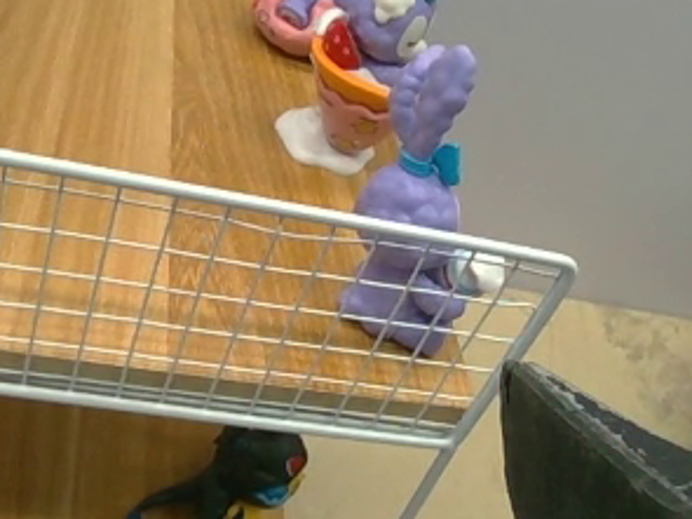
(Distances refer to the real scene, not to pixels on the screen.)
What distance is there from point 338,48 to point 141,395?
5.33 inches

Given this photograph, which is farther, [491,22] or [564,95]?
[564,95]

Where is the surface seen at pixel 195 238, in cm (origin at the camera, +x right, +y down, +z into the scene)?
(-4.8, -0.7, 29.2)

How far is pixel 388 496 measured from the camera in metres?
0.775

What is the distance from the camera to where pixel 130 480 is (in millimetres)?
409

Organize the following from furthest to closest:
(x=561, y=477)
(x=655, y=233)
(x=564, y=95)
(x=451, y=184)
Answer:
(x=655, y=233) → (x=564, y=95) → (x=451, y=184) → (x=561, y=477)

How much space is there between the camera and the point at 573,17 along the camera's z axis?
0.819 meters

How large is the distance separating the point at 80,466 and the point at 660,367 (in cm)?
78.8

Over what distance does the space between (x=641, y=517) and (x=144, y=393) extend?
0.186m

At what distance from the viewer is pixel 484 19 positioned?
31.86 inches

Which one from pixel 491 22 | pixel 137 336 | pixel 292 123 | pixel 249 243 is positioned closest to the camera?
pixel 137 336

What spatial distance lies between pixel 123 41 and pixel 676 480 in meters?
0.318

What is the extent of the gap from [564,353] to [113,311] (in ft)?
2.627

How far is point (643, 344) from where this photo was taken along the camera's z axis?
1.059m

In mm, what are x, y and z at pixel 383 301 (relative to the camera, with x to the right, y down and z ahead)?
(11, 12, 277)

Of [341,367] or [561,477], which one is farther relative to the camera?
[341,367]

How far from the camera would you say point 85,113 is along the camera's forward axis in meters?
0.323

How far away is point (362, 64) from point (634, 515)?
242 millimetres

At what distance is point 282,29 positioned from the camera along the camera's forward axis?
1.278ft

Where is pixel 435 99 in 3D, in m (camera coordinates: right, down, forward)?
(0.024, -0.043, 0.249)

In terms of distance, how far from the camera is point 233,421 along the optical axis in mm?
265

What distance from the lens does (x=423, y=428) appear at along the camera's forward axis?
28.2 cm

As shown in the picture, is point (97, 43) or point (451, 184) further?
point (97, 43)
